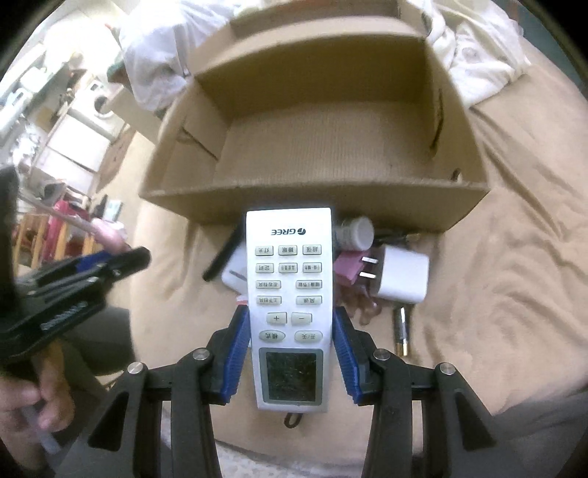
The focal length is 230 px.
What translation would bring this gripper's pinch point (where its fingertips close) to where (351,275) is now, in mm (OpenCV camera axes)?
(49, -19, 59)

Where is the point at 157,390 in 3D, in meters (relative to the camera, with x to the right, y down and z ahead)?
(-0.050, 0.050, 0.061)

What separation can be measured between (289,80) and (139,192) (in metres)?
0.23

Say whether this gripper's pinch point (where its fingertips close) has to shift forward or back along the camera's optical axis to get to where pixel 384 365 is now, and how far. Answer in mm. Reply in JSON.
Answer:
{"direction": "back", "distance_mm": 53}

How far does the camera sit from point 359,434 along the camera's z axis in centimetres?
16.3

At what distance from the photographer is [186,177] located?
0.841ft

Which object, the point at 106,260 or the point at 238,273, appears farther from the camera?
the point at 238,273

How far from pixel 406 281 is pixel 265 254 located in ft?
0.40

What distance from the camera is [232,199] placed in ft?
0.62

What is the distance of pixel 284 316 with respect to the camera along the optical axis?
0.12 metres

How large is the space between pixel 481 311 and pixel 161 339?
0.39 metres

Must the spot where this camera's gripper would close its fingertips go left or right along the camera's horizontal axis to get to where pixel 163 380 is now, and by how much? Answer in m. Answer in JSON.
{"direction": "left", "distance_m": 0.050}

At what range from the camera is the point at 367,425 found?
0.537 feet

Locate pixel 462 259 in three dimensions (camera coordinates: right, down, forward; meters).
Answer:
(0.165, 0.004, 0.174)

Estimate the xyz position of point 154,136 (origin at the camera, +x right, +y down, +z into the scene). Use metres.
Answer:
(-0.657, -0.565, 0.823)

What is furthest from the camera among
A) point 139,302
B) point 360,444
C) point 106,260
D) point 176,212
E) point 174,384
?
point 139,302

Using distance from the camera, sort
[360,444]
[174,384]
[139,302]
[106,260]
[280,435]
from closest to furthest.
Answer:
1. [174,384]
2. [106,260]
3. [360,444]
4. [280,435]
5. [139,302]

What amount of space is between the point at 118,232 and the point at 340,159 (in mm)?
241

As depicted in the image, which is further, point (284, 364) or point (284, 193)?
point (284, 193)

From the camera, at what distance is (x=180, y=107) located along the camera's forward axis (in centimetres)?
21.9

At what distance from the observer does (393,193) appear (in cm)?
14.0

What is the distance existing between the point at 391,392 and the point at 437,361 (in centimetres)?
14.8

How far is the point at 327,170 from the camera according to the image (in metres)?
0.24

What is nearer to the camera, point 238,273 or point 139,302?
point 238,273

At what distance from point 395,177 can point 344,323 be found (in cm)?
18.1

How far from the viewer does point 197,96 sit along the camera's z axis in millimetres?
241

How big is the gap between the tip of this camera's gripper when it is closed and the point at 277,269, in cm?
3.0
